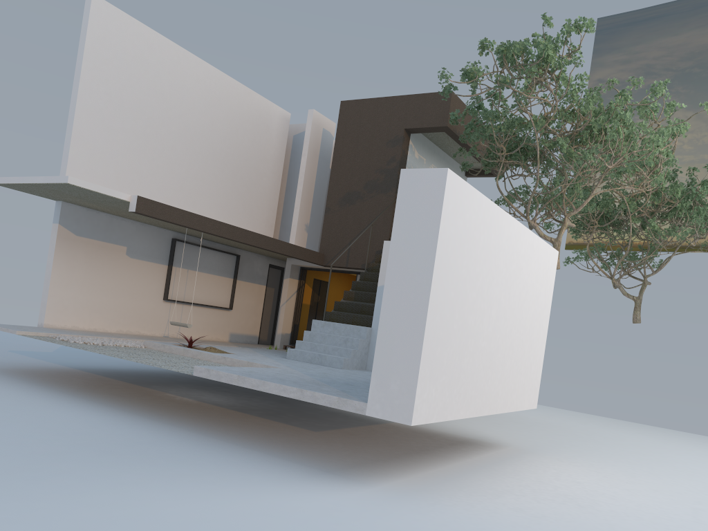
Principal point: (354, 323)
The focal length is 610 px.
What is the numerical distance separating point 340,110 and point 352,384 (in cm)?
849

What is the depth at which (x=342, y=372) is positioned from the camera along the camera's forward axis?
9.20 metres

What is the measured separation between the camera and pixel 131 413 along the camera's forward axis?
7.54 metres

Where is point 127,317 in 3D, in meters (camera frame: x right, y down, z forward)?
(-4.39, -0.12, 11.84)

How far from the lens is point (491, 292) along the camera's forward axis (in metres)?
6.87

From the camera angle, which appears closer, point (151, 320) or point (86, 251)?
point (86, 251)

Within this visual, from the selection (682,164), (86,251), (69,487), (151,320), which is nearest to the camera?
(69,487)

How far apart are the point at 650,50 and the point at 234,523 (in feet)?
77.8

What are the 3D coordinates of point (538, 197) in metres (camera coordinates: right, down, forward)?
(3.70, -2.53, 12.25)

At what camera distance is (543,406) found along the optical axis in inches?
674

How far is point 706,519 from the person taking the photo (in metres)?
6.31

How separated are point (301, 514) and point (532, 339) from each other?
16.3ft

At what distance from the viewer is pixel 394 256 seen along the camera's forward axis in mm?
5746

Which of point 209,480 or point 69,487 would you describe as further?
point 209,480

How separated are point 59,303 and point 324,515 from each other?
26.1 ft

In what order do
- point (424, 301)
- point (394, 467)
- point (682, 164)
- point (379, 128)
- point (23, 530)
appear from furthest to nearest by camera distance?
point (682, 164)
point (379, 128)
point (394, 467)
point (424, 301)
point (23, 530)

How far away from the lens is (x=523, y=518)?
17.5 feet

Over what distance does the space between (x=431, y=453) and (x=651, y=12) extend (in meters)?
21.4

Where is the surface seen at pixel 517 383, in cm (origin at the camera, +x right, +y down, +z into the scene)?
(217, 80, 811)

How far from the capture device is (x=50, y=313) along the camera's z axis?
34.5ft

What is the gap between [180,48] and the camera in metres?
12.2

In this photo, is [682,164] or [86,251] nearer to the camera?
[86,251]

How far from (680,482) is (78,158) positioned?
1075 centimetres
